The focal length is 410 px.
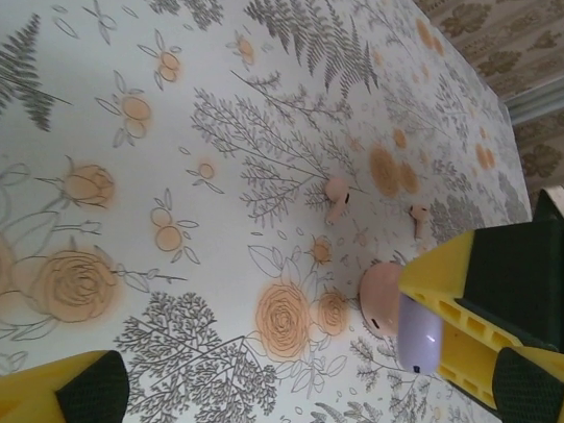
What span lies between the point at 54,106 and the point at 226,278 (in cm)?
10.3

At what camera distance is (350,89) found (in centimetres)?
33.4

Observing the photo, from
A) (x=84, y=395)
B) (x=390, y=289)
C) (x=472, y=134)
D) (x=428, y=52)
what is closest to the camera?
(x=84, y=395)

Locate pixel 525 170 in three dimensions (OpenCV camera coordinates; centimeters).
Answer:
(47.4, -8.0, 76.4)

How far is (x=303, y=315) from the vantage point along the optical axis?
0.752 feet

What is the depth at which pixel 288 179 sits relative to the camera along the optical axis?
250 millimetres

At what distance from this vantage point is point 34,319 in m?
0.140

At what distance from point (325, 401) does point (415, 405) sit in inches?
3.93

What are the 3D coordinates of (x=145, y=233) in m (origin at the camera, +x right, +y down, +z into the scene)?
(-0.058, 0.010, 0.176)

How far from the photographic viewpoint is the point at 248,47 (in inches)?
10.09

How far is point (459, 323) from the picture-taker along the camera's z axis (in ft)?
0.548

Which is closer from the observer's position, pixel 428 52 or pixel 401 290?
pixel 401 290

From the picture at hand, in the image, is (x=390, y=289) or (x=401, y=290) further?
(x=390, y=289)

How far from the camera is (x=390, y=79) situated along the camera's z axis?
1.300 feet

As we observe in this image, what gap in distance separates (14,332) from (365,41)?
0.355 metres

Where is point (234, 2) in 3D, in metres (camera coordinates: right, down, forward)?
(-0.030, -0.131, 0.257)

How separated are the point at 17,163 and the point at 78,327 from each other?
2.48 inches

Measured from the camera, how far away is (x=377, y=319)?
0.257 metres

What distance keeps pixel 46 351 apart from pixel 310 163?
18.1 centimetres

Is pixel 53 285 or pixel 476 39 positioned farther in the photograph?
pixel 476 39

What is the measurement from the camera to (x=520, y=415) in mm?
82

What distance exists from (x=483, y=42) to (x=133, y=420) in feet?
2.299

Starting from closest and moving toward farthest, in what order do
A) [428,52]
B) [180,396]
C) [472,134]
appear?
[180,396] < [428,52] < [472,134]
